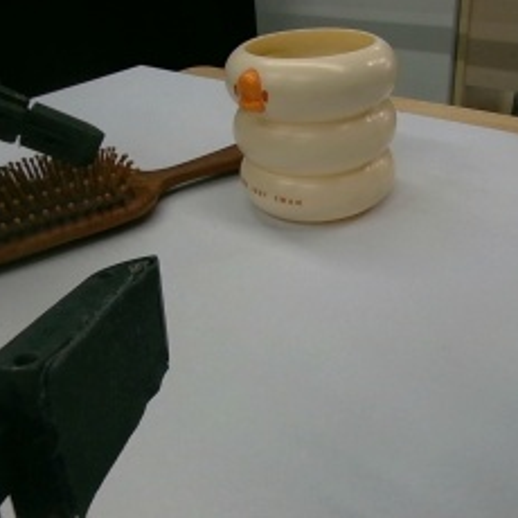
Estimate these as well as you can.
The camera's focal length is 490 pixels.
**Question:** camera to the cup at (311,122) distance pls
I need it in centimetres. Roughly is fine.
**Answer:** The depth is 27 cm.

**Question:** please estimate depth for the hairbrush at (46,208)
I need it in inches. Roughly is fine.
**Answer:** Depth: 11 in.

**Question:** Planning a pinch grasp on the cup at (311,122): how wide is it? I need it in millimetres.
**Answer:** Best guess: 95 mm.

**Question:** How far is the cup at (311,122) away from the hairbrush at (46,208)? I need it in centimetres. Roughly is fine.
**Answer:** Straight line: 17 cm.

